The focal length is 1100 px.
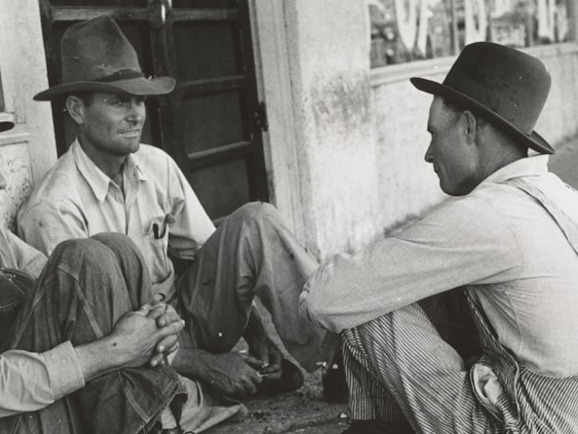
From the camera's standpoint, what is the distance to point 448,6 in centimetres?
839

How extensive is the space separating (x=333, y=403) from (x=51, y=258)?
1.40m

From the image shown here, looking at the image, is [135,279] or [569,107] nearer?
[135,279]

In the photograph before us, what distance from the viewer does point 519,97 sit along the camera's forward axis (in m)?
2.91

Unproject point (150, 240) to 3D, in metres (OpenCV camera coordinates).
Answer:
(-0.50, 0.08, 3.95)

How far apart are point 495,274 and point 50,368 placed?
1135 mm

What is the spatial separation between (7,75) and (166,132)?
1.18 metres

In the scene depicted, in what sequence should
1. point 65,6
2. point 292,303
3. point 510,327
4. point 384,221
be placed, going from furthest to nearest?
point 384,221
point 65,6
point 292,303
point 510,327

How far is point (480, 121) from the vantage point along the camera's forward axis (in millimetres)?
2929

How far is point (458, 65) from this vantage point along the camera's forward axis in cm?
298

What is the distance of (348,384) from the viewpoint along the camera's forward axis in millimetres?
3062

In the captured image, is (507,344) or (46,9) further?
(46,9)

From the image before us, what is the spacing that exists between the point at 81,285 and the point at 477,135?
112 cm

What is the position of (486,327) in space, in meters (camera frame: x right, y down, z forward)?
(0.52, 0.29, 2.87)

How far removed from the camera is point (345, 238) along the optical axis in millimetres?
6041

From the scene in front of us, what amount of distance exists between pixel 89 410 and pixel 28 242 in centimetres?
98

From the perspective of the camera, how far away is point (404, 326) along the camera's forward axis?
284cm

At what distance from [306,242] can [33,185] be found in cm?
205

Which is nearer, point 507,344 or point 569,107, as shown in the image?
point 507,344

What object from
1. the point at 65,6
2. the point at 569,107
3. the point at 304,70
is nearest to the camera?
the point at 65,6

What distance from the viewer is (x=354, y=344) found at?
2.93 metres

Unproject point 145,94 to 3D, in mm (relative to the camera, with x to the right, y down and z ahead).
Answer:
(-481, -413, 3716)

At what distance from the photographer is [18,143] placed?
3856 mm
